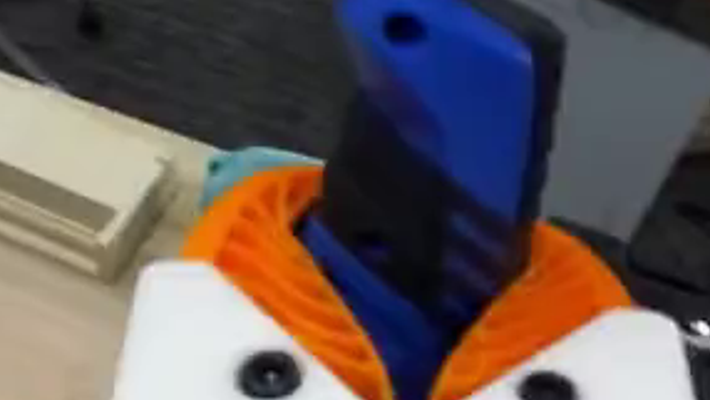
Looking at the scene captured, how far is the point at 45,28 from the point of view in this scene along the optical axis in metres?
2.18

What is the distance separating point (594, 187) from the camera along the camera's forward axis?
1.75 m

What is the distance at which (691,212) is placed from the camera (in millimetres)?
2223

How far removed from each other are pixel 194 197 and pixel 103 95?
53.58 inches

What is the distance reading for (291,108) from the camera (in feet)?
7.14

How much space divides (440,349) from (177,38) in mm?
2193

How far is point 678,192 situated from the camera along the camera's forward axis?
7.494 feet

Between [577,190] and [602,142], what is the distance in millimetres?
119

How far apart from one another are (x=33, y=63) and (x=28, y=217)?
51.84 inches

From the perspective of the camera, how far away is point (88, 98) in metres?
2.07

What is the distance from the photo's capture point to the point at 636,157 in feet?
5.54

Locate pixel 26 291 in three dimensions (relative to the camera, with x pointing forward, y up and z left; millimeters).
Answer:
(730, -71, 258)

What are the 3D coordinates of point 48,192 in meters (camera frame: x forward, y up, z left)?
(0.740, 0.007, 0.246)

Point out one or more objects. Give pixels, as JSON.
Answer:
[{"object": "screwdriver", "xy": [435, 160]}]

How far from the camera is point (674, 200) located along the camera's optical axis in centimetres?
225.7
